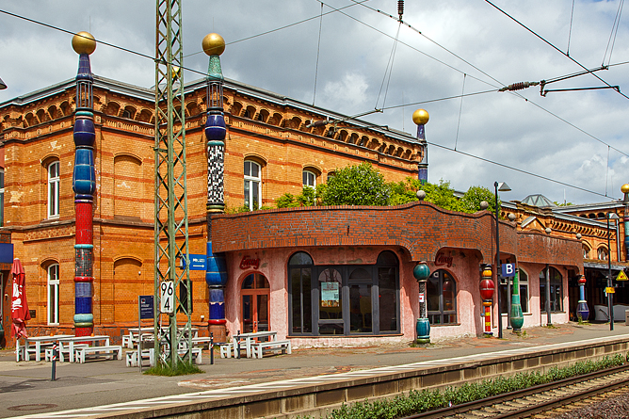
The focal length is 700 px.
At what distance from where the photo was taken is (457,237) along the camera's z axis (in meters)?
27.2

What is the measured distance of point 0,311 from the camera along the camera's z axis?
2937 centimetres

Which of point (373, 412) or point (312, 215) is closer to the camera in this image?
point (373, 412)

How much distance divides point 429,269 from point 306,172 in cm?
973

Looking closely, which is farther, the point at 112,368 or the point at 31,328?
the point at 31,328

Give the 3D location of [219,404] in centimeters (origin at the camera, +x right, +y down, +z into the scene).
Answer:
(-152, 310, 1125)

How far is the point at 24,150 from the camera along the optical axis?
30394 mm

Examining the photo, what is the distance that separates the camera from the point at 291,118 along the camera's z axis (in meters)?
32.1

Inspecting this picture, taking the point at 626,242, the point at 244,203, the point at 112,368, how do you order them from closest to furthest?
1. the point at 112,368
2. the point at 244,203
3. the point at 626,242

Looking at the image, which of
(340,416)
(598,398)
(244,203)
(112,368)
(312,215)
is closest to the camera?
(340,416)

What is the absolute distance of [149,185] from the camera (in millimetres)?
30233

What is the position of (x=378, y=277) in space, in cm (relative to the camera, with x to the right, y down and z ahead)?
(231, 247, 2582)

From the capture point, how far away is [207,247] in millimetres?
27914

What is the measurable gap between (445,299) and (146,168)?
1373 centimetres

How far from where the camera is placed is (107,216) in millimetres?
28627

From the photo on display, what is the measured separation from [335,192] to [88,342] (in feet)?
37.5

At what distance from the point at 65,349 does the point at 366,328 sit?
10441 millimetres

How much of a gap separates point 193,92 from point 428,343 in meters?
14.3

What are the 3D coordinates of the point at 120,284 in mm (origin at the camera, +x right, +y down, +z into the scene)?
(-7997, 3100, 28907)

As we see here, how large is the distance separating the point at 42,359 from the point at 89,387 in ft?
31.7

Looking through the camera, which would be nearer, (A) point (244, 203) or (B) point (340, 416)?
(B) point (340, 416)

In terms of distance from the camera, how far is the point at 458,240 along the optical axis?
2725 cm

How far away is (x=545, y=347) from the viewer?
24.0m
